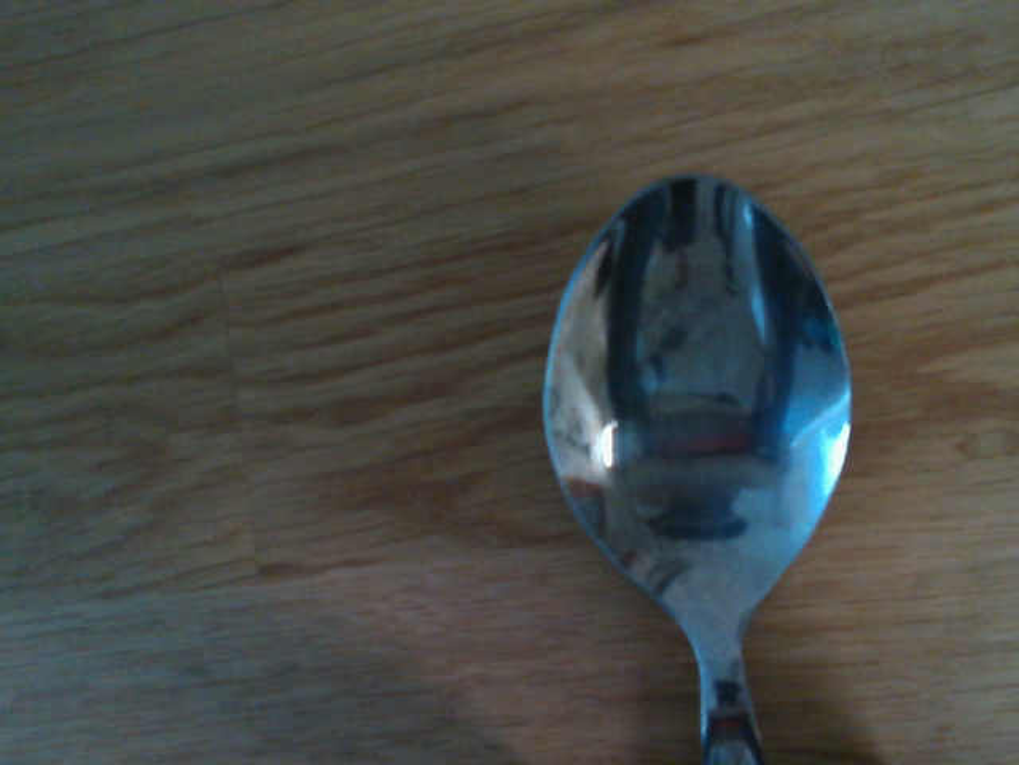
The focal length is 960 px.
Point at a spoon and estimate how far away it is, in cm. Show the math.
Location: (698, 367)
Endpoints: (545, 427), (827, 502)
Size in the image = sqrt((827 - 545)^2 + (502 - 427)^2) = 292 px
True size ≈ 3.8 cm
Distance = focal length * true size / size in the image = 960 * 3.8 / 292 = 12.5 cm
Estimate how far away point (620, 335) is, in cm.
12.5
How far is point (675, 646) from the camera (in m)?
0.146
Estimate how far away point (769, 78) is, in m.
0.149
